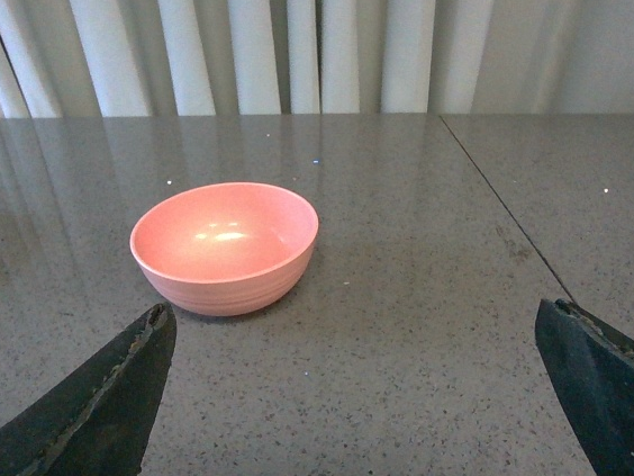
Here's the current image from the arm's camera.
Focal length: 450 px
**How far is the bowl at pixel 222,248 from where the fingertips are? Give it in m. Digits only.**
0.310

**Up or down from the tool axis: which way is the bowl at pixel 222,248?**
down

